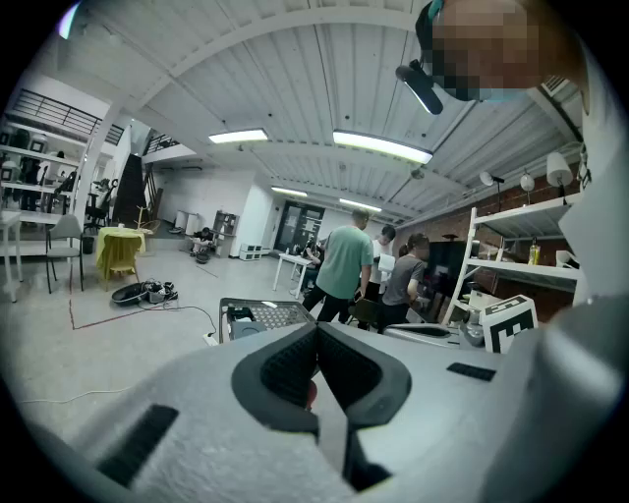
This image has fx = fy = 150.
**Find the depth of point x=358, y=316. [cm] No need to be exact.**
183 cm

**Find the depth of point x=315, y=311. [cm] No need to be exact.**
248 cm

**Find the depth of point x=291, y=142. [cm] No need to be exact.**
246 cm

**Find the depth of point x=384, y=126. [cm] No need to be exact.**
151 cm

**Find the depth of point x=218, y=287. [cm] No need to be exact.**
222 cm

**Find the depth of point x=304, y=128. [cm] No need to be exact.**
199 cm

